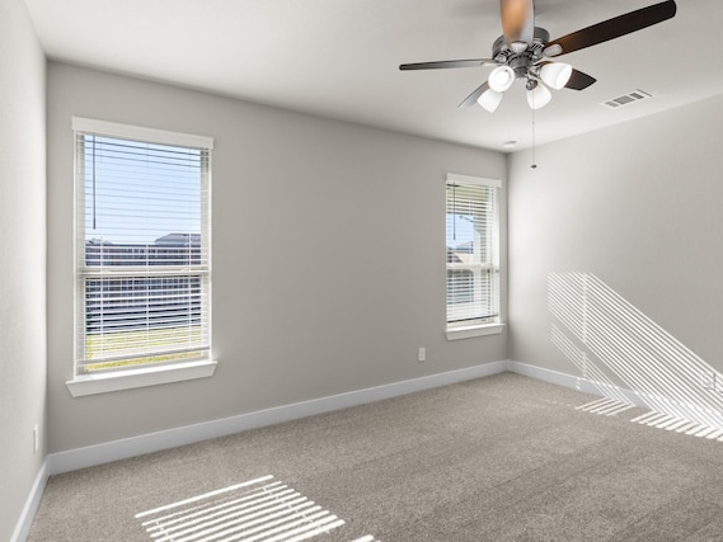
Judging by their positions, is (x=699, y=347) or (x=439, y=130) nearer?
(x=699, y=347)

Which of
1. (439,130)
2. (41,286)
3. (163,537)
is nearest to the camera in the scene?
(163,537)

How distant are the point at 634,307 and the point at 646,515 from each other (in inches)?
87.7

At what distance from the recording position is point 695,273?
3580 millimetres

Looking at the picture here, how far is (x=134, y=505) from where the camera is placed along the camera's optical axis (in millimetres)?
2409

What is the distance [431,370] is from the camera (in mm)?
4594

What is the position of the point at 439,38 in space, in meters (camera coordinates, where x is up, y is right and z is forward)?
(1.32, 0.44, 2.53)

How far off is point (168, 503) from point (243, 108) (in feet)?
9.00

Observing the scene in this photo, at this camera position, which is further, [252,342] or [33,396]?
[252,342]

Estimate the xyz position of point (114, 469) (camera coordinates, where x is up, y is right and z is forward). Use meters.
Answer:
(-1.26, -1.57, 2.84)

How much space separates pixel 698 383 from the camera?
141 inches

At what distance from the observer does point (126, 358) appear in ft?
9.98

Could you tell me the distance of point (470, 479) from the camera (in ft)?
8.71

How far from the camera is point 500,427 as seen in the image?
11.4ft

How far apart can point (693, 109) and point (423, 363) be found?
317 cm

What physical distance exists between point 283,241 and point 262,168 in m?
0.61

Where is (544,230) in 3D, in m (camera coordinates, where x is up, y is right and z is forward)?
(0.44, 1.98, 4.80)

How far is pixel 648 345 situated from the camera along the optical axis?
3913mm

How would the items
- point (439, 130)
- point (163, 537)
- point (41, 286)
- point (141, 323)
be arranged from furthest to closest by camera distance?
point (439, 130) → point (141, 323) → point (41, 286) → point (163, 537)

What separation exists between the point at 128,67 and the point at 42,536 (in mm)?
2699

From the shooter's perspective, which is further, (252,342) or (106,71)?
(252,342)

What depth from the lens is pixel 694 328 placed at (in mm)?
3600

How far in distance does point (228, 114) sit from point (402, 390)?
292 centimetres
